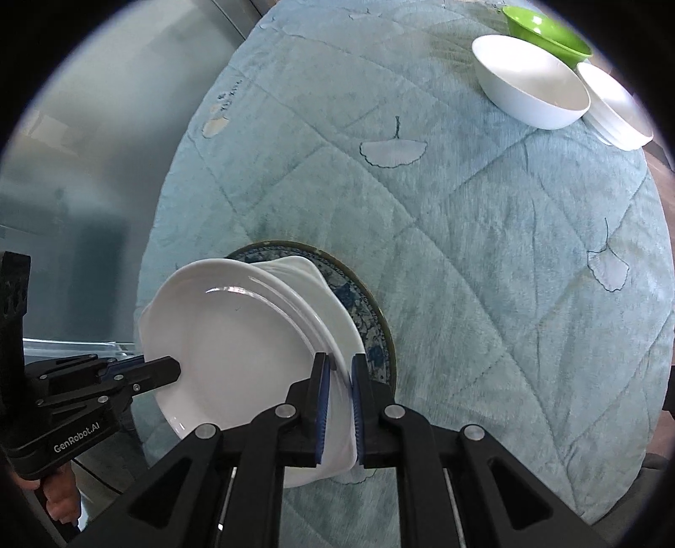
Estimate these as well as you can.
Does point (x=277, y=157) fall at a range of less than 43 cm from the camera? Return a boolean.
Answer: true
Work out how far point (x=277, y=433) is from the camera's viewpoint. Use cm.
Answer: approx. 6.5 cm
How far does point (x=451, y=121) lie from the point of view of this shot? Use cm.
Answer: approx. 16.7 cm
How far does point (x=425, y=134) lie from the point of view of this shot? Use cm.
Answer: approx. 17.2 cm
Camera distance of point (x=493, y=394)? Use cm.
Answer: approx. 13.7 cm
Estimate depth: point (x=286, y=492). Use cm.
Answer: approx. 16.4 cm
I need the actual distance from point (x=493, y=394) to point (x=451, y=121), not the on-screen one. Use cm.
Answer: approx. 21.1 cm
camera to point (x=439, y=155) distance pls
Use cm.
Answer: approx. 16.7 cm
